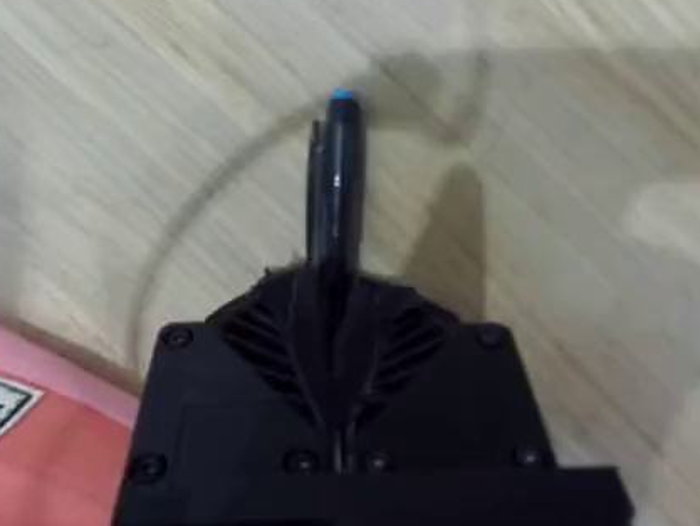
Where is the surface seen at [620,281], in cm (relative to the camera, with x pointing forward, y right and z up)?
(19.8, 8.6, -0.6)

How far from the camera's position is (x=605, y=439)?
209 millimetres

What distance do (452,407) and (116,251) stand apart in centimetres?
14.5

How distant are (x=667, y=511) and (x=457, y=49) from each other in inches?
6.61

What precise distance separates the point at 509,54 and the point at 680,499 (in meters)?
0.157

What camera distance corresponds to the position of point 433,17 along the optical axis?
190mm

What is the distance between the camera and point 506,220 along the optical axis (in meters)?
0.200

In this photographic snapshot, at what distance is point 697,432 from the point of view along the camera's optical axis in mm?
204

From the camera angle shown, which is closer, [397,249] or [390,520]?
[390,520]

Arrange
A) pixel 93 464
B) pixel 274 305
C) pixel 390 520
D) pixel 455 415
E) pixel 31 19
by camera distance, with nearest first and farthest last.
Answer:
pixel 390 520 < pixel 455 415 < pixel 274 305 < pixel 93 464 < pixel 31 19

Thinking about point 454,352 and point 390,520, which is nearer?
point 390,520

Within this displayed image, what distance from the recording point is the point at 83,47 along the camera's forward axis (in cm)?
20.8

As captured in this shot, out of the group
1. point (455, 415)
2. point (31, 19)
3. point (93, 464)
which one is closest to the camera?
point (455, 415)

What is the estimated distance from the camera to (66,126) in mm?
214

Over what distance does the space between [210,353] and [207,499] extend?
0.043 meters

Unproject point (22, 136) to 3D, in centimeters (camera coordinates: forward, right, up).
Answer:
(21.7, -11.8, 4.6)

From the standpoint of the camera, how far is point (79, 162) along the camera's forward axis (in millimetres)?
216

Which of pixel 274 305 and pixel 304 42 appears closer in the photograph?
pixel 274 305

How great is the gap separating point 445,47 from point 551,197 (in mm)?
58

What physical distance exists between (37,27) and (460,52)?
0.145 metres

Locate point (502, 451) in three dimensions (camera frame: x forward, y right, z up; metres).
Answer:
(0.117, 0.029, -0.035)

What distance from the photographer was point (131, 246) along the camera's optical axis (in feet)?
0.721

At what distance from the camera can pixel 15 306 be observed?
9.10 inches
